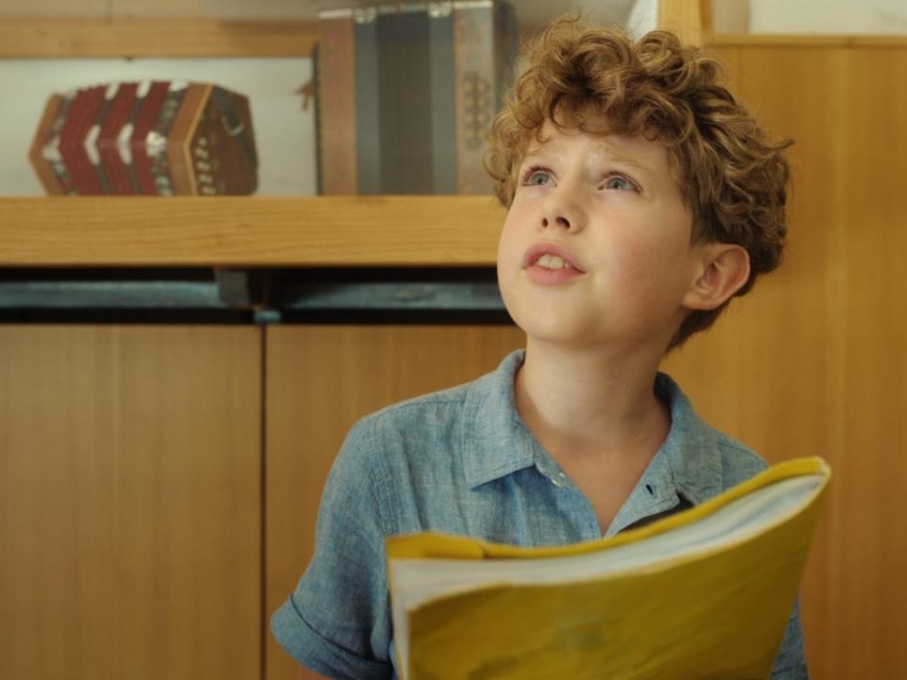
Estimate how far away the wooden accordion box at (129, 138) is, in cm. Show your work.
Opposite edges: (29, 150), (257, 150)
Actual span ≈ 30.7 cm
Apparent span = 257 - 29 = 228 px
Focal length ≈ 990 px
Depth = focal length * actual span / apparent span = 990 * 30.7 / 228 = 133.3 cm
